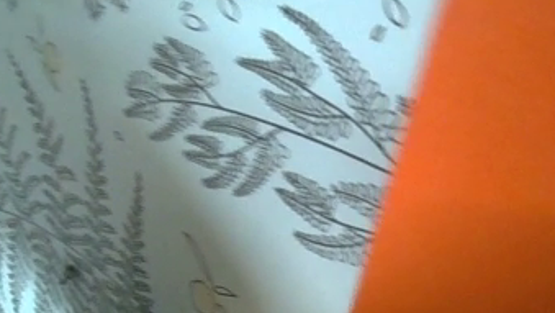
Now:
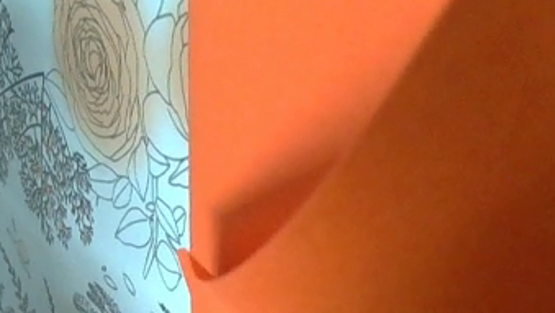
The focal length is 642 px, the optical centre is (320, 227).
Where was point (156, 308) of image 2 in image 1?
[273, 20]
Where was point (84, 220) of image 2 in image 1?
out of view
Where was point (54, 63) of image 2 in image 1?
out of view
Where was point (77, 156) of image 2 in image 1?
out of view
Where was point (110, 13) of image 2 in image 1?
out of view
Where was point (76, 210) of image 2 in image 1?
out of view
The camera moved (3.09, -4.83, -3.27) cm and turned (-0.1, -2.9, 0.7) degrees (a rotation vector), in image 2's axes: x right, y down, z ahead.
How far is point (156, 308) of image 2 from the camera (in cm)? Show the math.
Match in image 1: (273, 20)
Lens distortion: small
With the camera's turn undone = (273, 20) rotated by (0.1, 2.9, -0.7) degrees = (303, 20)
Shift in y = 20 - 308 = -288 px
Pixels from centre = 20 - 227 = -207 px
Depth = (focal length * move down - pixels from centre * move ahead) / shift = (642 * (-4.83) - (-207) * (-3.27)) / (-288) = (-3100.86 - 676.89) / (-288) = -3777.75 / (-288) = 13.1 cm
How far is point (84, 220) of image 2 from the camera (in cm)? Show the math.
Match in image 1: out of view, so can't triangulate
Estimated depth ≈ 14.8 cm
